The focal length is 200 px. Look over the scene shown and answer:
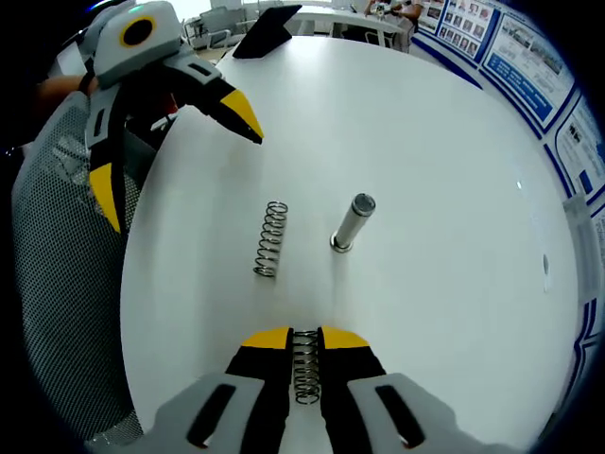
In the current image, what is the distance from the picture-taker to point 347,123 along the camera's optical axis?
192 millimetres

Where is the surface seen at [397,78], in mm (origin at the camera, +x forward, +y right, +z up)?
(263, 172, 293)

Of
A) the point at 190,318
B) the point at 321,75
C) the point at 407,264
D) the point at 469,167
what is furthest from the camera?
the point at 321,75

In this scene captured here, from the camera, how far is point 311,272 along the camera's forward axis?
0.135 m

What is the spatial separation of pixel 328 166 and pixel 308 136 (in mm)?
43

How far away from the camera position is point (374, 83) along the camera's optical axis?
24.1 centimetres

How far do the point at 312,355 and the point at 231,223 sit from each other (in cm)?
11.0

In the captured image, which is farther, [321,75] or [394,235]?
[321,75]

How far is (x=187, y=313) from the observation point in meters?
0.119

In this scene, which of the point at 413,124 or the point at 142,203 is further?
the point at 413,124

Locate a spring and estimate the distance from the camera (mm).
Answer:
(304,374), 98 mm

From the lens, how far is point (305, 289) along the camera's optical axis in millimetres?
130

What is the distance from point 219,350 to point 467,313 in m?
0.205

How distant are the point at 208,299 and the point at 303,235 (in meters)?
0.084

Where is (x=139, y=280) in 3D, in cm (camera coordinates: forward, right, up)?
(12.3, -14.4, -4.0)

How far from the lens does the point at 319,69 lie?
24.9 cm

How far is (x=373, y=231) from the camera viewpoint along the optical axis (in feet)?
0.483

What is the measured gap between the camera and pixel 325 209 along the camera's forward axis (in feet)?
0.499

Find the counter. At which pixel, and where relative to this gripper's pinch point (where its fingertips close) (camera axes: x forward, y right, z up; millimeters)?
(425, 124), offset (83, 161, 213)
